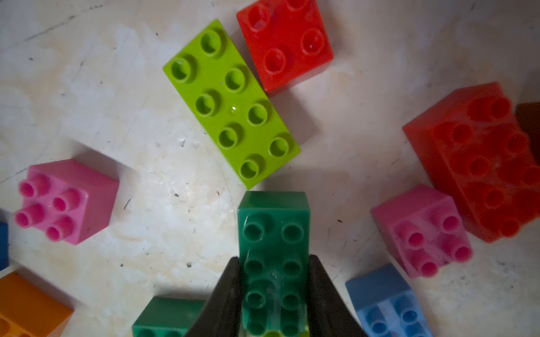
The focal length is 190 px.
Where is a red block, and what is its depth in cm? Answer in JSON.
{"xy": [284, 43], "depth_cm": 7.9}
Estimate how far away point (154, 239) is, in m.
0.121
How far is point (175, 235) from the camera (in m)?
0.120
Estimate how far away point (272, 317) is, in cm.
8.3
